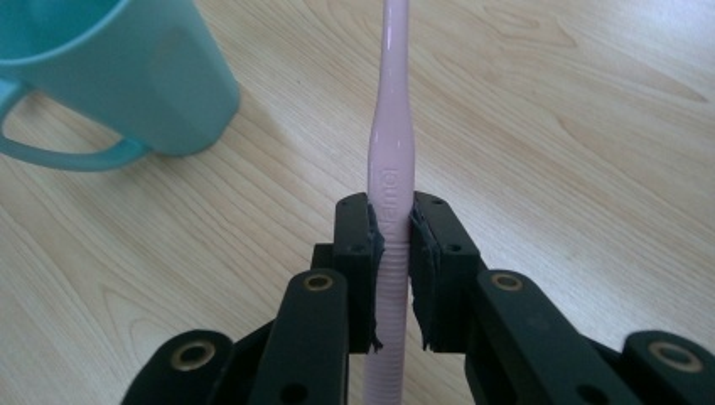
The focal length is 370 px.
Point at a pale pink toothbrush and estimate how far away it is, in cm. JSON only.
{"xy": [392, 144], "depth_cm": 9.5}
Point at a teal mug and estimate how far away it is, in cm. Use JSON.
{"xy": [127, 76], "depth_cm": 15.7}
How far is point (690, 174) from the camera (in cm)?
18.7
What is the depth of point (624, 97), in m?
0.205
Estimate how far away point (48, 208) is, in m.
0.237
